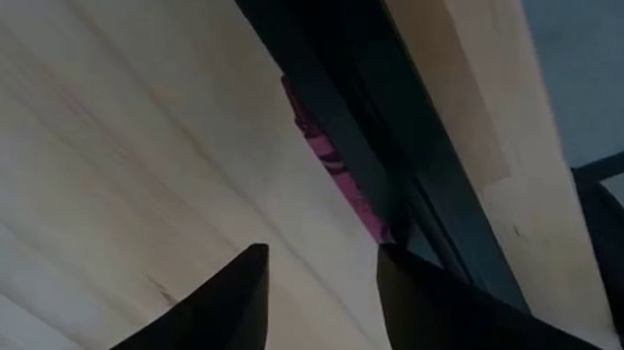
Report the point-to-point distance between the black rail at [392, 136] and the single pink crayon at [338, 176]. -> 2.2 centimeters.
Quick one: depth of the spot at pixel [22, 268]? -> 13.8 centimeters.
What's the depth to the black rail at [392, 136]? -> 9.8 centimeters.
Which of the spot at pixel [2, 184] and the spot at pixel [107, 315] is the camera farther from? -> The spot at pixel [107, 315].
